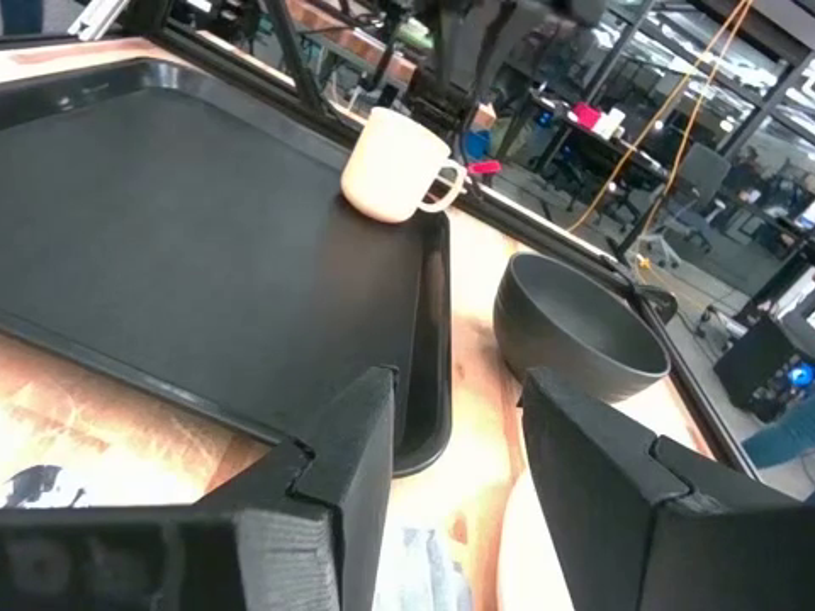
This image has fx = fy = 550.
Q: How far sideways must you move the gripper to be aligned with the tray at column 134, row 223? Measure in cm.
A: For the tray at column 134, row 223: 20.0 centimetres to the left.
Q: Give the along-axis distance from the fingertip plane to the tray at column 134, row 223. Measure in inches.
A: Approx. 10.6 inches.
